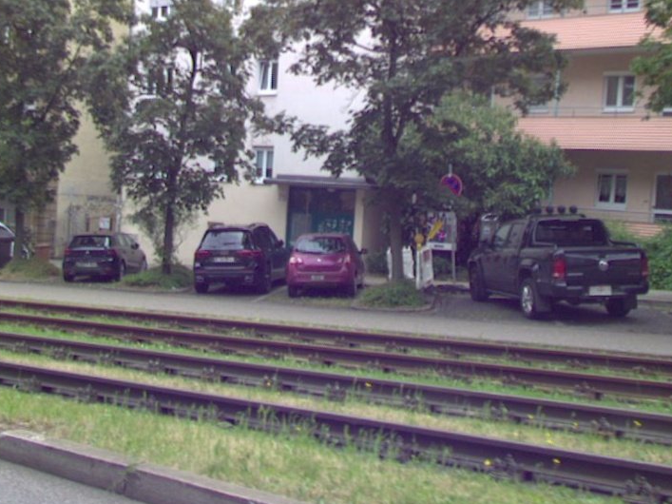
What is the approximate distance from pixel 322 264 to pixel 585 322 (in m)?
6.85

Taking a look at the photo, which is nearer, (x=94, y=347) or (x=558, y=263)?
(x=94, y=347)

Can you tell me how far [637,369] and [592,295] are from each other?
7577 mm

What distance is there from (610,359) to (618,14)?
18333 mm

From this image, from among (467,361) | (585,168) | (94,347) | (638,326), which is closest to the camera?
(467,361)

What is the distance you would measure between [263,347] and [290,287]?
11.5 meters

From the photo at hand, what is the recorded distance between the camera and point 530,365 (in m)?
9.95

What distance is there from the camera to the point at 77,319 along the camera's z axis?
14.5 m

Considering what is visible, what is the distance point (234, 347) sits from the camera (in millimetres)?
10932

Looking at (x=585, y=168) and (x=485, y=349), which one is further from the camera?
(x=585, y=168)

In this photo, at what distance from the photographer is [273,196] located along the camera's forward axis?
30.0m

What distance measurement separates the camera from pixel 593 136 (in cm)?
2659

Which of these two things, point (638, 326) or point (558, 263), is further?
point (558, 263)

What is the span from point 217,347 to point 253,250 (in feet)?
38.7

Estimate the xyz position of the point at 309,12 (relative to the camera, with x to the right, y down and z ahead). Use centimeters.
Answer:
(-56, -490, 1980)

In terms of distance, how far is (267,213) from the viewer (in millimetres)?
30127

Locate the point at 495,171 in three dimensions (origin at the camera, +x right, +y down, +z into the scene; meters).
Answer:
(4.18, -2.06, 25.18)

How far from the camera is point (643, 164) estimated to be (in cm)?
2732

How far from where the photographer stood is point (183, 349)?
429 inches

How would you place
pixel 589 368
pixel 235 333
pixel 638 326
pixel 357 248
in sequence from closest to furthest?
pixel 589 368 → pixel 235 333 → pixel 638 326 → pixel 357 248

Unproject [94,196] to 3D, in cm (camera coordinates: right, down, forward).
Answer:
(-1020, -229, 3938)

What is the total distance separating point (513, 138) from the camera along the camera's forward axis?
2484 centimetres

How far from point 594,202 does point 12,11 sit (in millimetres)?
17007
